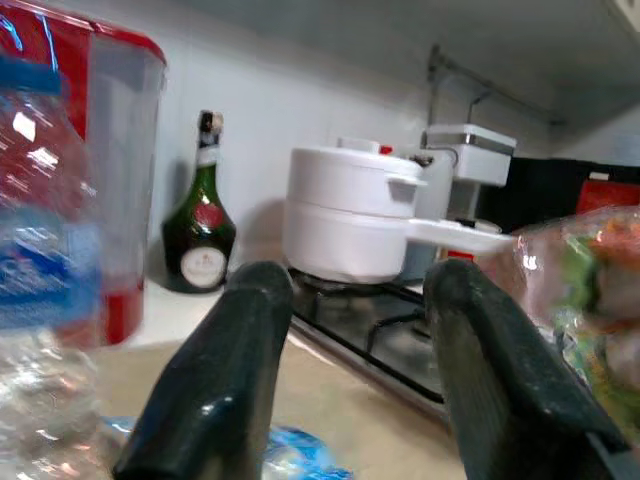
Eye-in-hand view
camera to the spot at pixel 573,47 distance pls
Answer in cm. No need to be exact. 94 cm
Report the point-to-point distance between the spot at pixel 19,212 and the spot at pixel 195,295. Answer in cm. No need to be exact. 38 cm
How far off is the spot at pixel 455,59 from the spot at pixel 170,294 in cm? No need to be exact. 82 cm
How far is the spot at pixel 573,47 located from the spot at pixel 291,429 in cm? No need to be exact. 107 cm
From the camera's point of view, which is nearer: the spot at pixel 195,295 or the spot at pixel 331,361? the spot at pixel 331,361
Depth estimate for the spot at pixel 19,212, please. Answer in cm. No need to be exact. 19 cm
